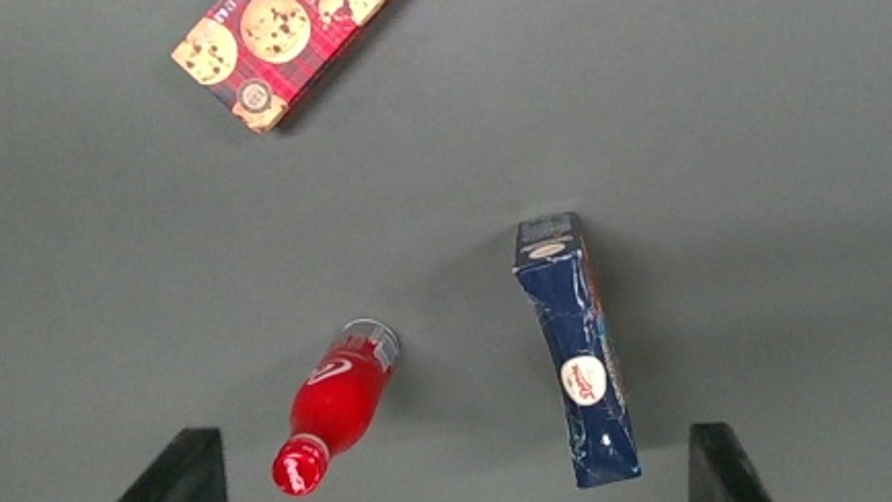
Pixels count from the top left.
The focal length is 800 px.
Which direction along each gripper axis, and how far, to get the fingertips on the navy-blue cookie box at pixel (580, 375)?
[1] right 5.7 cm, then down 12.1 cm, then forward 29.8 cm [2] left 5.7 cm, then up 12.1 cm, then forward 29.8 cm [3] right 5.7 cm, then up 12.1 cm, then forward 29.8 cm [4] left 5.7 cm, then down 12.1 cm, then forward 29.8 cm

1

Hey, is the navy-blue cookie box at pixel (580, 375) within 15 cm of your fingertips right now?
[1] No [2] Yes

1

